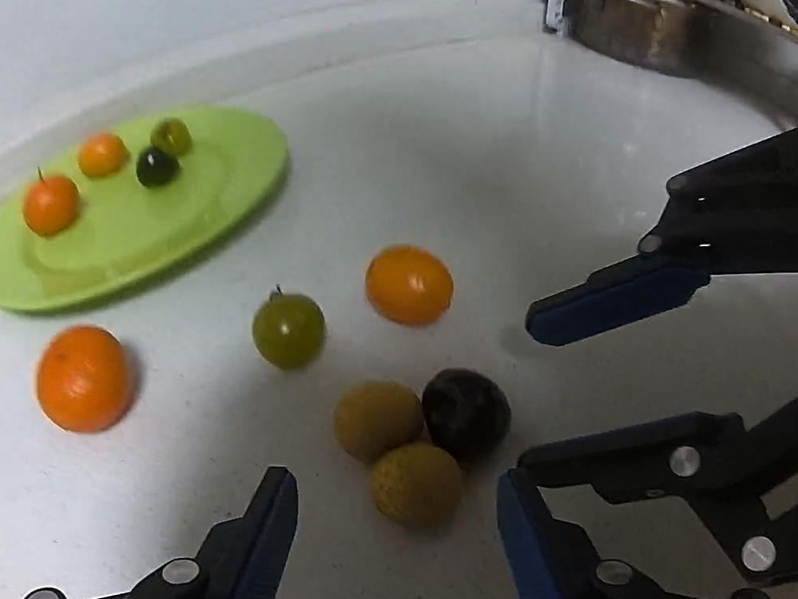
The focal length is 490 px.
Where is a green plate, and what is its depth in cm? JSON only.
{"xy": [210, 202], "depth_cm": 25.7}
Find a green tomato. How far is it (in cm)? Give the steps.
Position in the image: (287, 330)
Edge pixels: (268, 361), (310, 297)
Apparent size = √((310 - 268)² + (361 - 297)²) = 77 px
Physical size ≈ 2.8 cm
Distance from the camera = focal length × physical size / apparent size = 490 × 2.8 / 77 = 17.8 cm
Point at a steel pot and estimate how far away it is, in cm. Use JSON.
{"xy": [634, 21], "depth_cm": 44.4}
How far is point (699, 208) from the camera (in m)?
0.120
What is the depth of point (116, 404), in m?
0.160
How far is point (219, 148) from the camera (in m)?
0.297
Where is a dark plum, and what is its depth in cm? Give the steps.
Position in the image: (465, 414)
Edge pixels: (426, 385), (502, 440)
Apparent size = √((502 - 426)² + (440 - 385)²) = 94 px
Physical size ≈ 3.0 cm
Distance from the camera = focal length × physical size / apparent size = 490 × 3.0 / 94 = 15.6 cm
